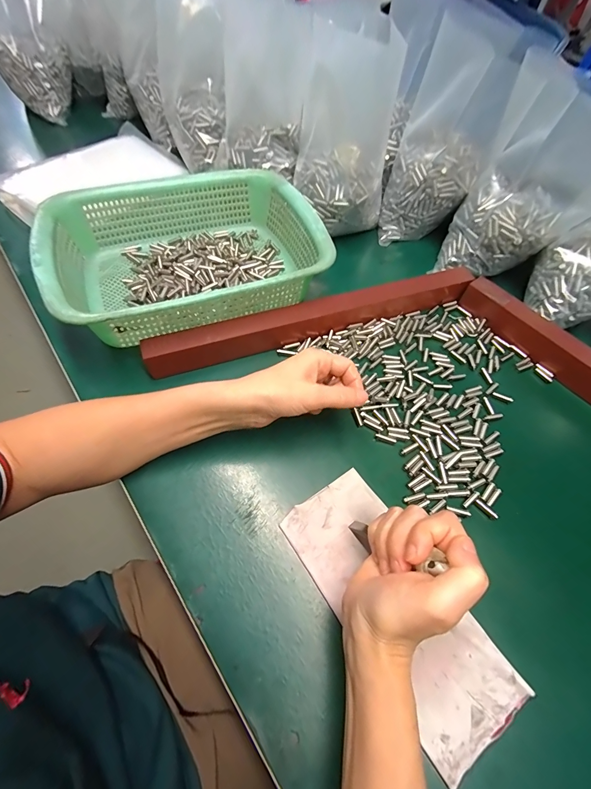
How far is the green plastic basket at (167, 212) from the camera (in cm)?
39.3
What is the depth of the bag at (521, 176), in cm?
39.9
